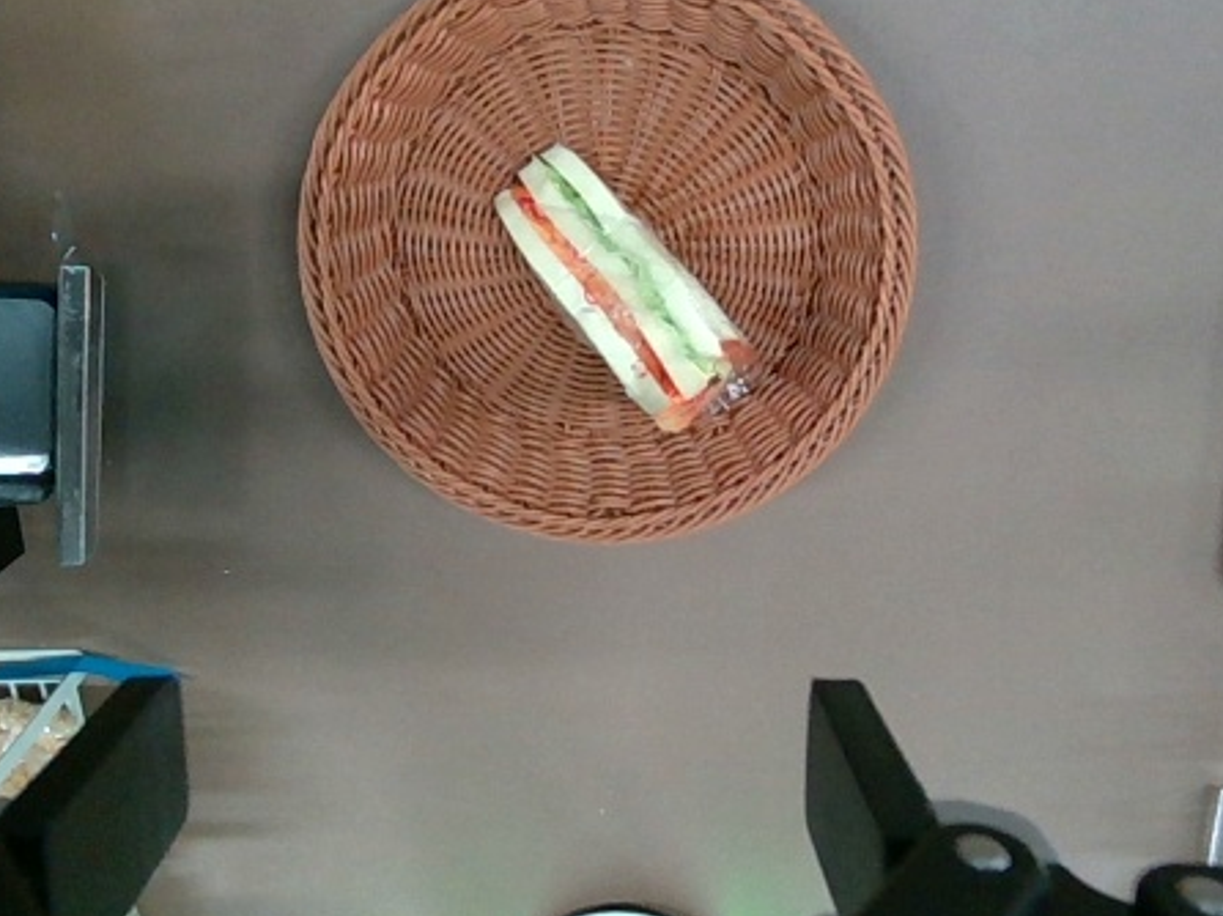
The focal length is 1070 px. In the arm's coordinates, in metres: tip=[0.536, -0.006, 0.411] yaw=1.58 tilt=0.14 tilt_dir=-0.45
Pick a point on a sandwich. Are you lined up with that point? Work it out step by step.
Sandwich: at (621, 283)
Where the gripper would land: (597, 259)
Gap right in the picture ≈ 0.011 m
Gap up in the picture ≈ -0.009 m
Picture right, in the arm's axes = (cos(yaw), sin(yaw)) = (cos(1.58), sin(1.58)) = (-0.009, 1.000)
Picture up, in the arm's axes = (-sin(yaw), cos(yaw)) = (-1.000, -0.009)
Move = gap right × picture right + gap up × picture up = 0.011 × (-0.009, 1.000) + (-0.009) × (-1.000, -0.009) = (0.009, 0.011) m
Target = tip + move = (0.536, -0.006) + (0.009, 0.011) = (0.545, 0.005) m
Distance to move = √(0.009² + 0.011²) = 0.014 m
Lined up (within 0.02 m)? 0.014 < 0.02, so yes
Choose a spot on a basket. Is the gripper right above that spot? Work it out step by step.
Basket: at (412, 97)
Where the gripper would land: (597, 259)
Gap right in the picture ≈ -0.090 m
Gap up in the picture ≈ 0.069 m
Picture right, in the arm's axes = (cos(yaw), sin(yaw)) = (cos(1.58), sin(1.58)) = (-0.009, 1.000)
Picture up, in the arm's axes = (-sin(yaw), cos(yaw)) = (-1.000, -0.009)
Move = gap right × picture right + gap up × picture up = -0.090 × (-0.009, 1.000) + 0.069 × (-1.000, -0.009) = (-0.068, -0.091) m
Target = tip + move = (0.536, -0.006) + (-0.068, -0.091) = (0.468, -0.097) m
Distance to move = √((-0.068)² + (-0.091)²) = 0.114 m
Lined up (within 0.02 m)? 0.114 ≥ 0.02, so no
